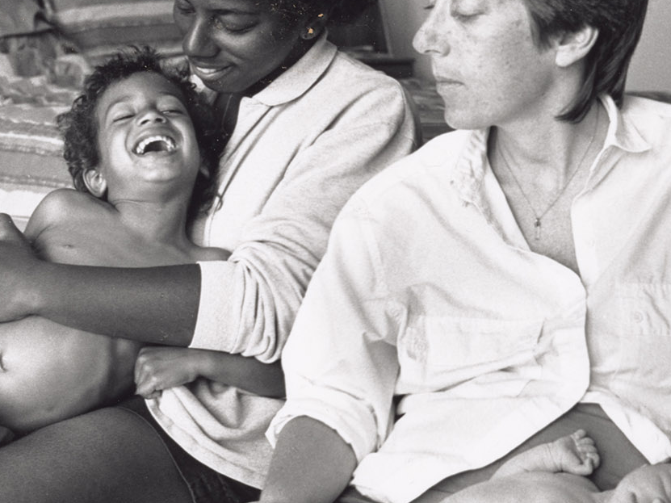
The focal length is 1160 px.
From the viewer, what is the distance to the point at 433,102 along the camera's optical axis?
301 centimetres

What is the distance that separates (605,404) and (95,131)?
2.69ft

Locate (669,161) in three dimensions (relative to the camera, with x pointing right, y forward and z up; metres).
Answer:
(0.37, 1.24, 0.10)

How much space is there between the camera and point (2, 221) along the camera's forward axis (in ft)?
5.10

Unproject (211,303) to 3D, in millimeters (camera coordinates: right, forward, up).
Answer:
(-146, 1377, -61)

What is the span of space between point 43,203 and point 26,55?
1.59 metres

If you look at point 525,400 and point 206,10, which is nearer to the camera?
point 525,400

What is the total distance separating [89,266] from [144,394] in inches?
6.7

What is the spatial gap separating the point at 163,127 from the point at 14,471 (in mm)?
472

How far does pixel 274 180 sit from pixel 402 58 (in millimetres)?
3216

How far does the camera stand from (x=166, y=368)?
1.41 m

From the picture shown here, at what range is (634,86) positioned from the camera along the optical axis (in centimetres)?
541

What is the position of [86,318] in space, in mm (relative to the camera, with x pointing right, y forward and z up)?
(-292, 1392, -79)

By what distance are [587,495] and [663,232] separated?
310 millimetres

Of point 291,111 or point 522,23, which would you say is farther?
point 291,111

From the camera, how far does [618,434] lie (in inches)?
46.5

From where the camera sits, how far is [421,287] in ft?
4.14

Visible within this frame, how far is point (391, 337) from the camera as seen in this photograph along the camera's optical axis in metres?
1.28

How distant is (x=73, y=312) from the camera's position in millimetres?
1392

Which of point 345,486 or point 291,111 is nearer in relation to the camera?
point 345,486

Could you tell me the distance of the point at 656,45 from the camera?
541 centimetres
